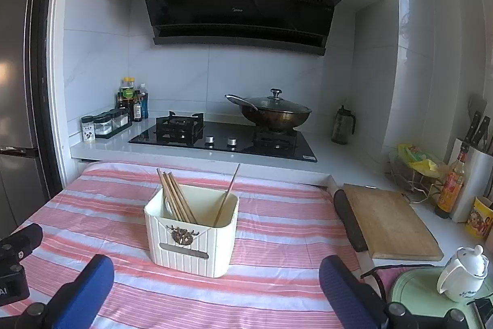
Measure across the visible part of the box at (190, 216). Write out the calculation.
Real size ≈ 17.8 cm
Endpoints: (182, 270), (195, 186)
Size in pixels = √((195 - 182)² + (270 - 186)²) = 85 px
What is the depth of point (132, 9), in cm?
115.0
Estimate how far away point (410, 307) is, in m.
0.28
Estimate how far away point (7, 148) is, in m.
0.95
